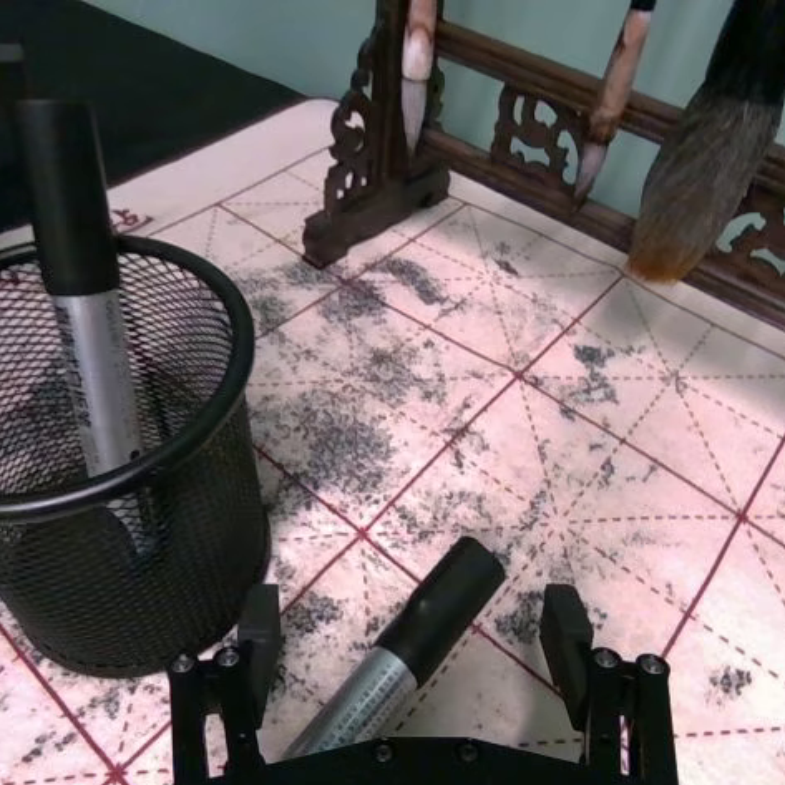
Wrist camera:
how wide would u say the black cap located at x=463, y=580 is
Approximately 2 cm.
